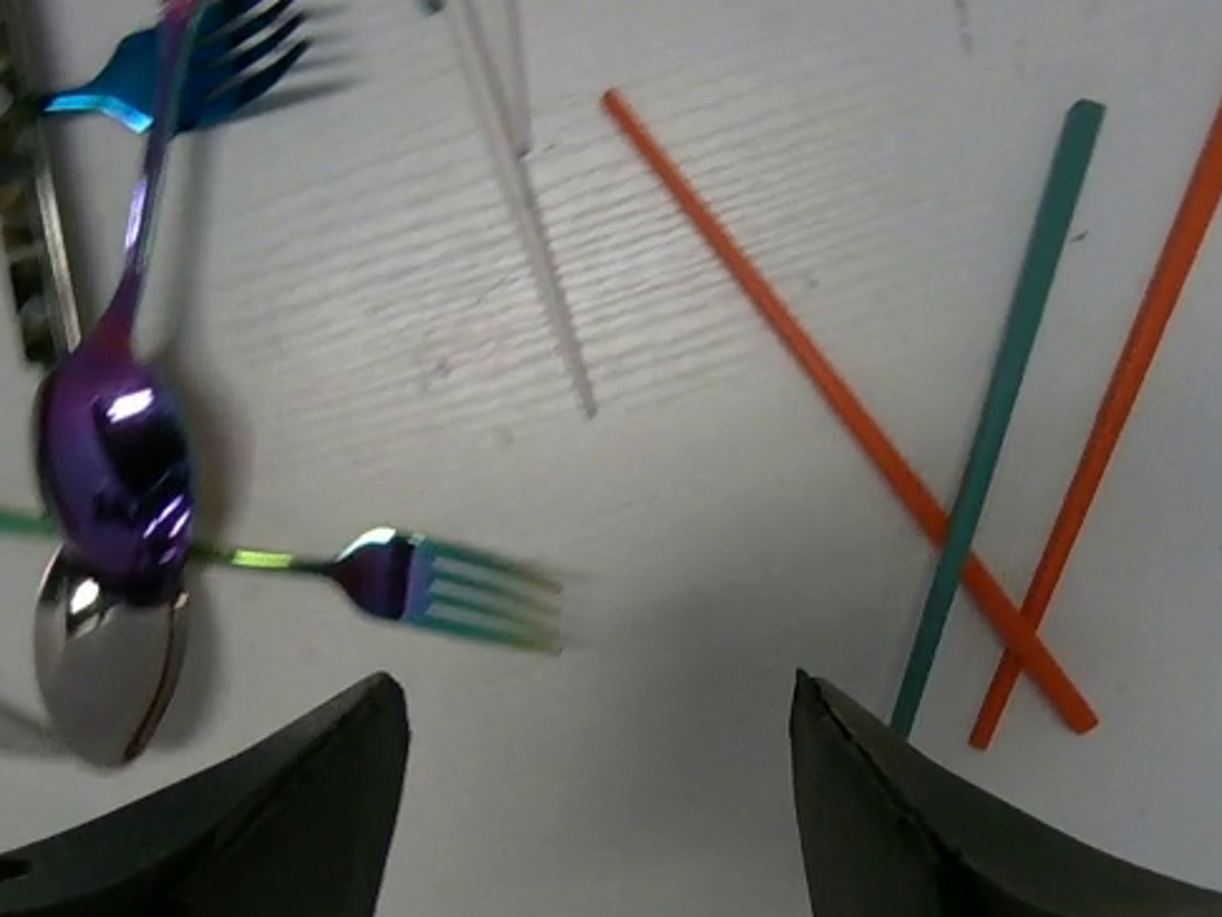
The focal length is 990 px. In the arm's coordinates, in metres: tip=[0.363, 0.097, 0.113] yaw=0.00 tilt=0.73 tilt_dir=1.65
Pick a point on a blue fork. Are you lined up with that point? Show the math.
Blue fork: pixel (245, 46)
Where the gripper would land if lowered straight down: (645, 595)
Offset right in the image ≈ -0.092 m
Offset up in the image ≈ 0.128 m
Image right, in the arm's axes = (cos(yaw), sin(yaw)) = (cos(0.00), sin(0.00)) = (1.000, 0.000)
Image up, in the arm's axes = (-sin(yaw), cos(yaw)) = (0.000, 1.000)
Move = offset right · image right + offset up · image up = -0.092 · (1.000, 0.000) + 0.128 · (0.000, 1.000) = (-0.092, 0.128) m
New position = tip + move = (0.363, 0.097) + (-0.092, 0.128) = (0.271, 0.225) m
Length of the move = √((-0.092)² + 0.128²) = 0.158 m
Lined up (within 0.02 m)? 0.158 ≥ 0.02, so no
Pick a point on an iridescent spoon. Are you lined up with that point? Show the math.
Iridescent spoon: pixel (112, 439)
Where the gripper would land if lowered straight down: (645, 595)
Offset right in the image ≈ -0.122 m
Offset up in the image ≈ 0.039 m
Image right, in the arm's axes = (cos(yaw), sin(yaw)) = (cos(0.00), sin(0.00)) = (1.000, 0.000)
Image up, in the arm's axes = (-sin(yaw), cos(yaw)) = (0.000, 1.000)
Move = offset right · image right + offset up · image up = -0.122 · (1.000, 0.000) + 0.039 · (0.000, 1.000) = (-0.122, 0.039) m
New position = tip + move = (0.363, 0.097) + (-0.122, 0.039) = (0.241, 0.136) m
Length of the move = √((-0.122)² + 0.039²) = 0.128 m
Lined up (within 0.02 m)? 0.128 ≥ 0.02, so no
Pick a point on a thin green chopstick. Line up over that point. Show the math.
Thin green chopstick: pixel (1079, 134)
Where the gripper would land if lowered straight down: (645, 595)
Offset right in the image ≈ 0.097 m
Offset up in the image ≈ 0.107 m
Image right, in the arm's axes = (cos(yaw), sin(yaw)) = (cos(0.00), sin(0.00)) = (1.000, 0.000)
Image up, in the arm's axes = (-sin(yaw), cos(yaw)) = (0.000, 1.000)
Move = offset right · image right + offset up · image up = 0.097 · (1.000, 0.000) + 0.107 · (0.000, 1.000) = (0.097, 0.107) m
New position = tip + move = (0.363, 0.097) + (0.097, 0.107) = (0.460, 0.204) m
Length of the move = √(0.097² + 0.107²) = 0.144 m
Lined up before moving (within 0.02 m)? 0.144 ≥ 0.02, so no
